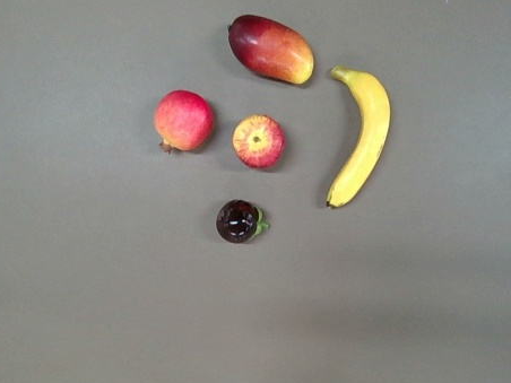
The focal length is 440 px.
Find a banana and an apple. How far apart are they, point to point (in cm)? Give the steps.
Banana: at (369, 93), depth ≈ 57.4 cm
Apple: at (258, 138), depth ≈ 57.3 cm
Offset in the image plane ≈ 15.8 cm
Depth offset = 57.4 − 57.3 = 0.1 cm
Total distance = √(offset in the image plane² + depth offset²) = √(15.8² + 0.1²) = 15.8 cm
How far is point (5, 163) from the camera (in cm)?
67.1
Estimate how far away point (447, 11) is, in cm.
58.3
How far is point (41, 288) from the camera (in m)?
0.704
